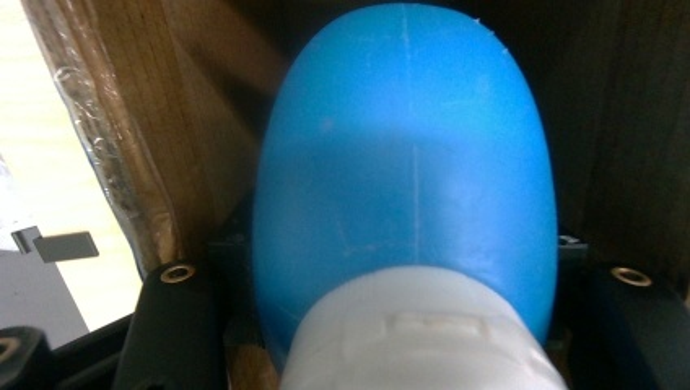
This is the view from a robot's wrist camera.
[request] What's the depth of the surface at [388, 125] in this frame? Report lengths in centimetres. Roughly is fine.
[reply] 6 centimetres
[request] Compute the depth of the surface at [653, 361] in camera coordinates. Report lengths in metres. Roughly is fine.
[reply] 0.05 metres
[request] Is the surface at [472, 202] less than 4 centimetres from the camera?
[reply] no
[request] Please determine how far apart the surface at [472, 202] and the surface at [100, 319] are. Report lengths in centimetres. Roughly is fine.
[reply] 35 centimetres
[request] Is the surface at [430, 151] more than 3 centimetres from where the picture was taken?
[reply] yes
